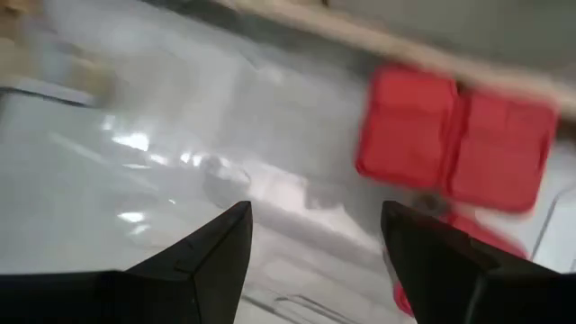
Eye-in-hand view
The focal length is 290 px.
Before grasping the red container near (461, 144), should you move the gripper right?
yep
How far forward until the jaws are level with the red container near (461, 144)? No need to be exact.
The red container near (461, 144) is 6 cm ahead.
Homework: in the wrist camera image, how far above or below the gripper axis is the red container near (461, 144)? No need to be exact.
Looks like 1 cm up.
